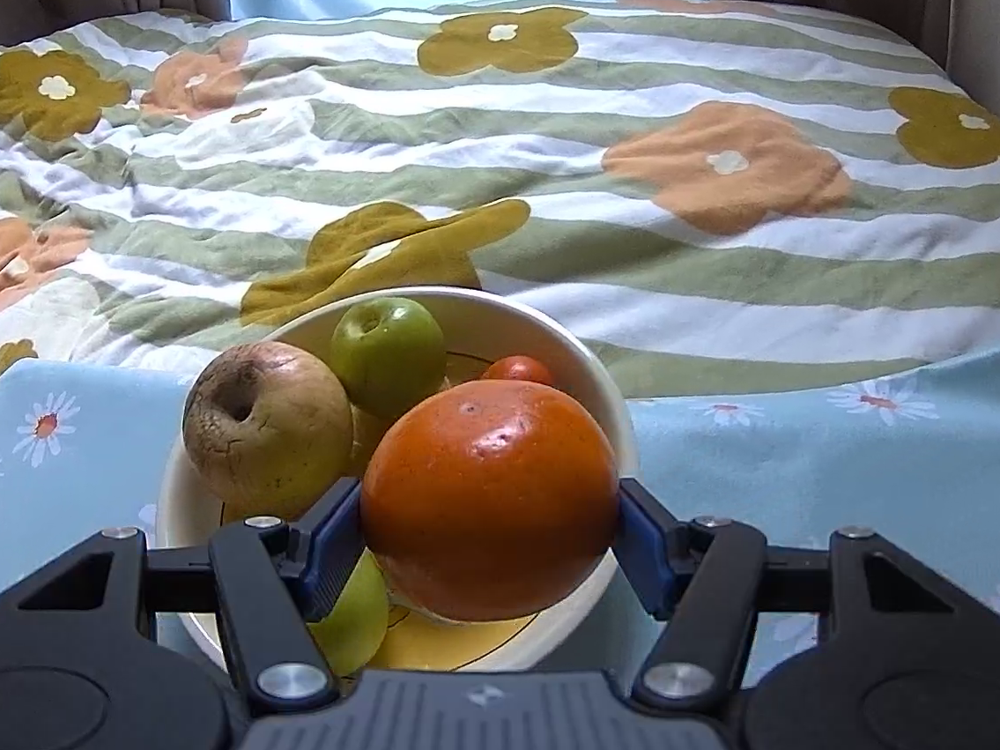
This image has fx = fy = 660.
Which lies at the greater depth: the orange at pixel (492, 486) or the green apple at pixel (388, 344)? the green apple
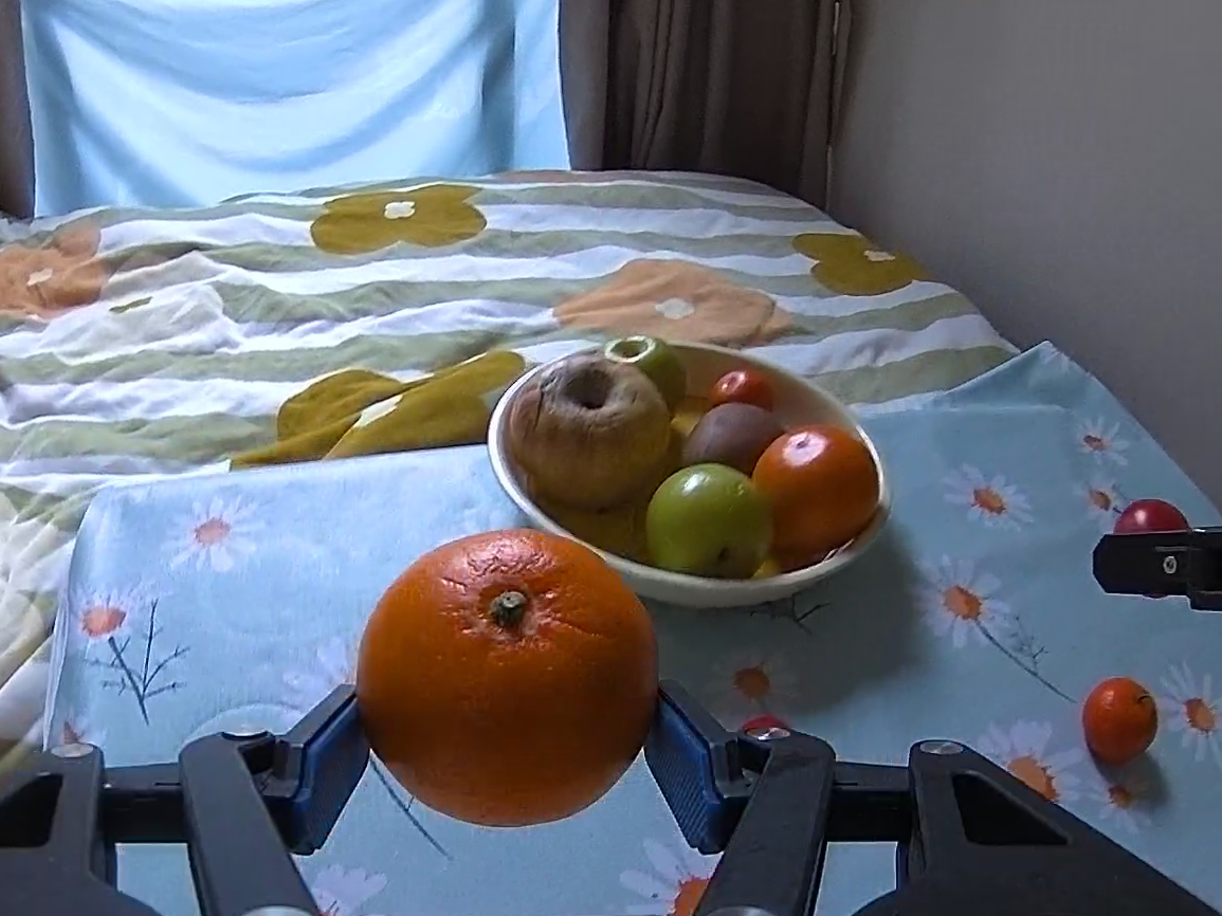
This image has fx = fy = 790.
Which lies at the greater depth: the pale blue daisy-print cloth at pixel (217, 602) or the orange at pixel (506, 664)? the pale blue daisy-print cloth
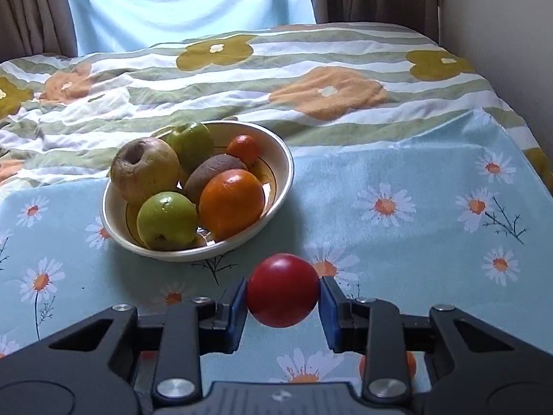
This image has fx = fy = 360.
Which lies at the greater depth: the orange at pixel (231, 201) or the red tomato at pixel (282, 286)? the orange
